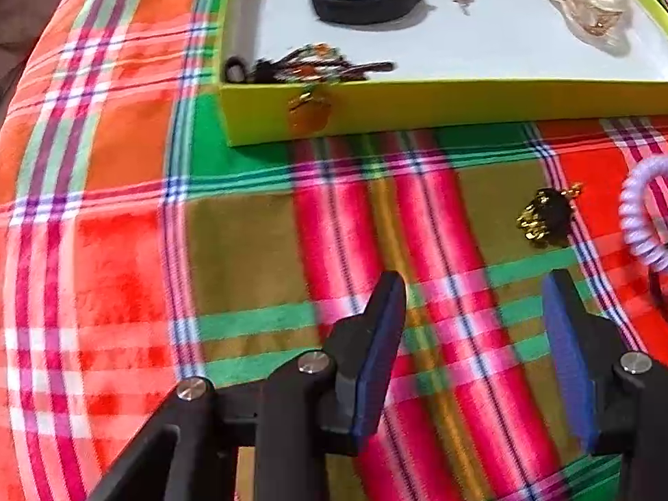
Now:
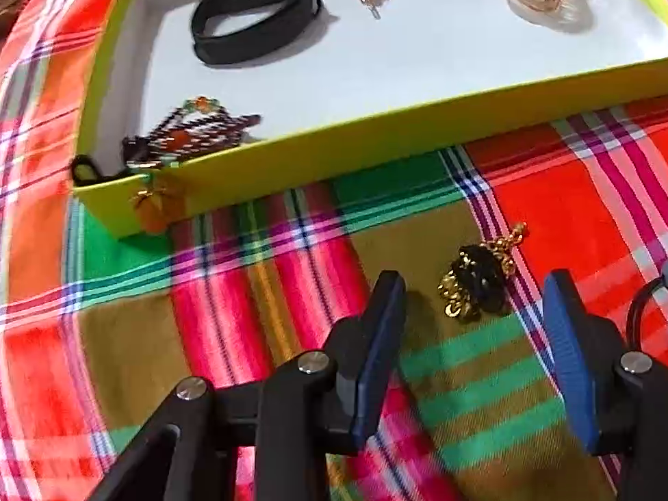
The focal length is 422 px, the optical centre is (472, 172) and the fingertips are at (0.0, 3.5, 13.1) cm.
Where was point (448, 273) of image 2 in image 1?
[527, 207]
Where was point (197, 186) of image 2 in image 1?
[341, 105]
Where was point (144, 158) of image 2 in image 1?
[282, 78]
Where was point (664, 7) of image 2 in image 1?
out of view
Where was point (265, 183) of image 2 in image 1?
[390, 117]
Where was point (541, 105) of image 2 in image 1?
[594, 102]
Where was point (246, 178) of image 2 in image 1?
[378, 109]
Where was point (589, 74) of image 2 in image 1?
[635, 84]
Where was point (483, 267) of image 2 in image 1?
[554, 207]
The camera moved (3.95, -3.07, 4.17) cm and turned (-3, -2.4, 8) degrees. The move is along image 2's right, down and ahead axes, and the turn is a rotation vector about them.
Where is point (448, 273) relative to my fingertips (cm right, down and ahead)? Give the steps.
Match in image 1: (527, 207)
Lens distortion: small
Without the rotation = (527, 207) rotated by (3, 2.4, -8) degrees = (548, 176)
Parallax in x = 548 - 448 = 100 px
Pixels from centre = 548 - 472 = 76 px
Depth = (focal length * move right - pixels from centre * move ahead) / parallax = (422 * 3.95 - 76 * 4.17) / 100 = (1666.9 - 316.92) / 100 = 1349.98 / 100 = 13.5 cm
Right of the camera = (x - centre x) * depth / focal length = (448 - 472) * 13.5 / 422 = -0.8 cm
Down from the camera = (y - centre y) * depth / focal length = (273 - 172) * 13.5 / 422 = 3.2 cm
From the fingertips = (right, down, depth) - fingertips = (-0.8, 3.2, 13.5) - (0.0, 3.5, 13.1) = (-0.8, -0.3, 0.4) cm
If I closed now, would that point be between the fingertips? yes
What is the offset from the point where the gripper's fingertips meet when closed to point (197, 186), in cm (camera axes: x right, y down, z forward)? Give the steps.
Match in image 1: (341, 105)
Lens distortion: too large to triangulate
Depth by eye ≈ 11.3 cm
Right of the camera ≈ -8.7 cm
Down from the camera ≈ 0.4 cm
From the fingertips = (right, down, depth) - fingertips = (-8.7, 0.4, 11.3) - (0.0, 3.5, 13.1) = (-8.7, -3.1, -1.8) cm
If I closed now, would that point be between the fingertips? no
